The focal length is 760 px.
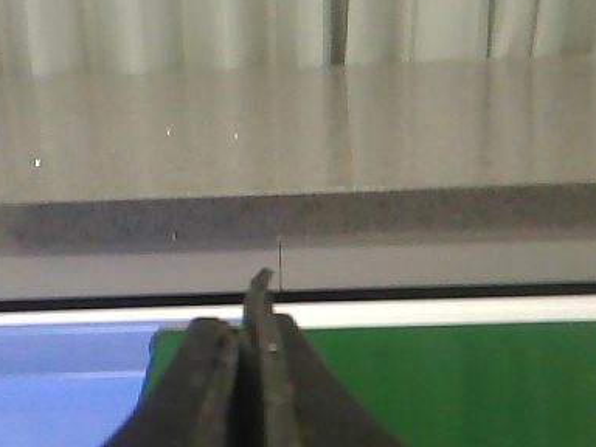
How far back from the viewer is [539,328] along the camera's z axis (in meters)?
0.44

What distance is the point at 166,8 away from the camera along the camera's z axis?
1175mm

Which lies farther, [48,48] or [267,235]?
[48,48]

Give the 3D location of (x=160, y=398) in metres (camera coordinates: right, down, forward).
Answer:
(-0.016, 0.021, 0.091)

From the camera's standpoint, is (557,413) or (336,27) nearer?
(557,413)

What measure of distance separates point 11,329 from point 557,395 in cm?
35.7

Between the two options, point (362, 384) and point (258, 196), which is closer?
point (362, 384)

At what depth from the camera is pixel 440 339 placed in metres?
0.43

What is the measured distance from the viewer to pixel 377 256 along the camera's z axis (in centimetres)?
62.9

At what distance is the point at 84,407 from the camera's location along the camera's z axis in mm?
492

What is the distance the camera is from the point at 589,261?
2.086ft

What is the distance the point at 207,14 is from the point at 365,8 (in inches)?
9.78

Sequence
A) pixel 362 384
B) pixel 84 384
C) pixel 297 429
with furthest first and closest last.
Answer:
pixel 84 384
pixel 362 384
pixel 297 429

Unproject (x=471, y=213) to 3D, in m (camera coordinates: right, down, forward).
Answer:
(0.136, -0.008, 0.614)

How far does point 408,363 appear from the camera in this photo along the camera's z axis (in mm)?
411

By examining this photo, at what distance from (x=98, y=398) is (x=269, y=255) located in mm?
187

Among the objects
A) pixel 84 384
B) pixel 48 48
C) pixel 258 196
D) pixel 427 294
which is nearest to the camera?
pixel 84 384

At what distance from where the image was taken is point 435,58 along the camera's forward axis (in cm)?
121.1

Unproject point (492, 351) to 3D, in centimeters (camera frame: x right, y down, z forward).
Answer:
(10.4, 6.8, 42.2)

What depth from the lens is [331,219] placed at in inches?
24.13

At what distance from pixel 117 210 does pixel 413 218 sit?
0.24 meters

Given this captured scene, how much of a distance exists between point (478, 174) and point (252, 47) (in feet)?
2.14

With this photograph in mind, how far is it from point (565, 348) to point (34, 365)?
343 mm
